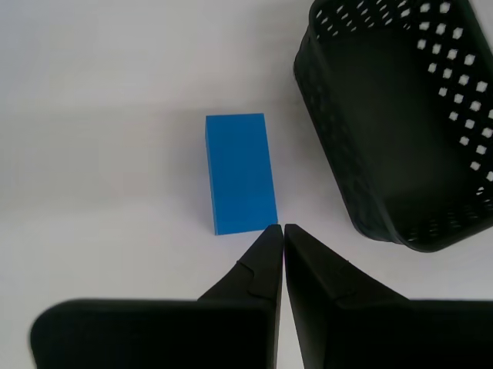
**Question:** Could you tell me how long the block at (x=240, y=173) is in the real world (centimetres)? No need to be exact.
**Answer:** Roughly 8 centimetres

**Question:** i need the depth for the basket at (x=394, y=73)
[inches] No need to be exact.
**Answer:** Roughly 11 inches

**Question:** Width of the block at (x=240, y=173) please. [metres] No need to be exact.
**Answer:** Roughly 0.04 metres

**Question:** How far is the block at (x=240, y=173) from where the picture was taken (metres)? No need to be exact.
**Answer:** Roughly 0.20 metres

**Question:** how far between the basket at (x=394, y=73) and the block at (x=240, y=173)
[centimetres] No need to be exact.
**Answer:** Roughly 19 centimetres

